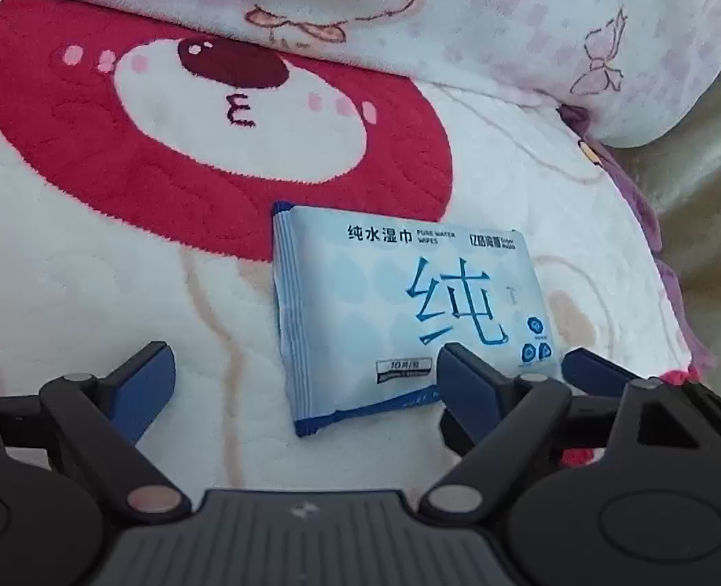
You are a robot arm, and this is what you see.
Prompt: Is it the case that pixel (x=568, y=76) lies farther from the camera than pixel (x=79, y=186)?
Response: yes

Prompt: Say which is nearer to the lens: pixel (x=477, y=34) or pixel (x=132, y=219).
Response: pixel (x=132, y=219)

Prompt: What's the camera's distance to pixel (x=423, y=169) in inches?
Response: 9.5 in

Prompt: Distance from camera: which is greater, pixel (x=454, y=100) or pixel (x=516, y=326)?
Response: pixel (x=454, y=100)

